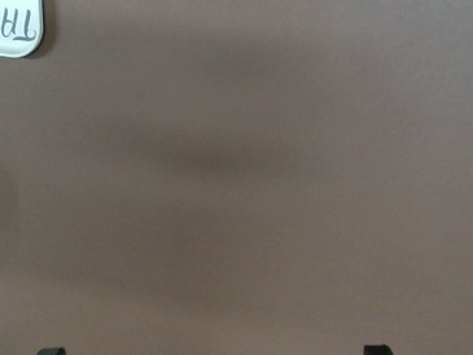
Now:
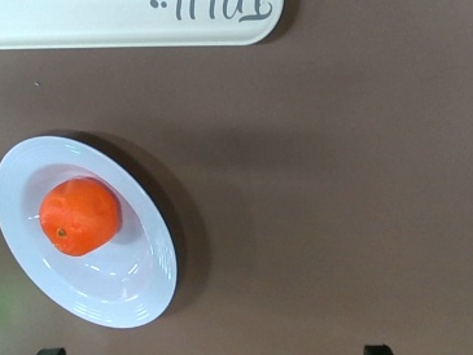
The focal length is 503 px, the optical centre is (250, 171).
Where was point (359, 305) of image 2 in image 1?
[98, 269]
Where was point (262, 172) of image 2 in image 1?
[27, 159]
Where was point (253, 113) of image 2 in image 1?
[21, 111]
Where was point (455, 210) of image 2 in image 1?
[160, 195]
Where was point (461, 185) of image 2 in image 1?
[163, 176]
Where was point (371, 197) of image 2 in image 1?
[104, 182]
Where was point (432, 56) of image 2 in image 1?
[141, 82]
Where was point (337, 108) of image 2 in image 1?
[81, 113]
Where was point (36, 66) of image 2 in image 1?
out of view
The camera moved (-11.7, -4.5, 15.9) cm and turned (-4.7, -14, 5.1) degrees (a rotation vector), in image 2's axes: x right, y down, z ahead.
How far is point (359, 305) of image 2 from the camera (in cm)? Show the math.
Match in image 1: (98, 269)
Lens distortion: small
Corrected for the turn = (98, 269) rotated by (4.7, 14, -5.1) degrees = (233, 231)
Parallax in x = 233 - 359 = -126 px
Pixels from centre = 233 - 250 = -17 px
Depth = (focal length × move right - pixels from centre × move ahead) / parallax = (503 × (-11.7) - (-17) × 15.9) / (-126) = (-5885.1 - (-270.3)) / (-126) = -5614.8 / (-126) = 44.6 cm
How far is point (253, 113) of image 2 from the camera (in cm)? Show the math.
Match in image 1: (21, 111)
Lens distortion: small
Corrected for the turn = (21, 111) rotated by (4.7, 14, -5.1) degrees = (149, 89)
Parallax in x = 149 - 253 = -104 px
Pixels from centre = 149 - 250 = -101 px
Depth = (focal length × move right - pixels from centre × move ahead) / parallax = (503 × (-11.7) - (-101) × 15.9) / (-104) = (-5885.1 - (-1605.9)) / (-104) = -4279.2 / (-104) = 41.1 cm
